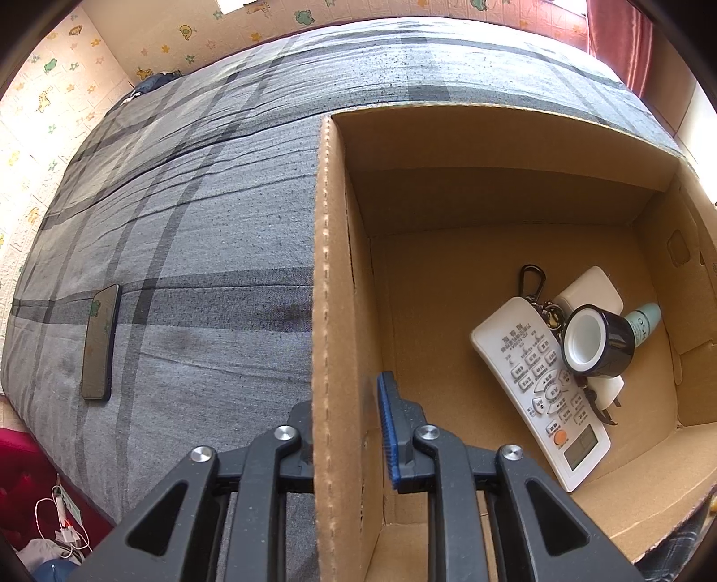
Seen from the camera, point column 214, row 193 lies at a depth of 0.279 meters.
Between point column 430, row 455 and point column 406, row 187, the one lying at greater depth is point column 406, row 187.
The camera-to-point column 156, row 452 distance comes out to 0.175 meters.
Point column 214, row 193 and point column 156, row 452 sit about 0.287 meters from each other.
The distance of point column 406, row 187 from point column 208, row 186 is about 0.263 meters.
